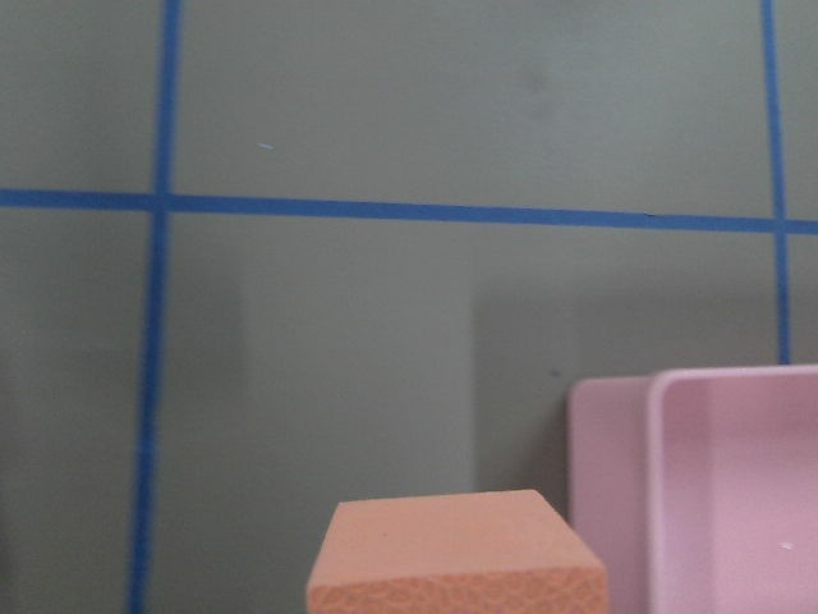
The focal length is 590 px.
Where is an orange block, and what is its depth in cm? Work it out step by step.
Location: (495, 553)
Opposite edges: (321, 551), (591, 551)
Size in the image = 591 − 321 = 270 px
Real size ≈ 6.2 cm
Distance = focal length × real size / size in the image = 590 × 6.2 / 270 = 13.5 cm
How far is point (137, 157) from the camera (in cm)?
32.6
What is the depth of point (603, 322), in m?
0.364
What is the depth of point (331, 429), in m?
0.339
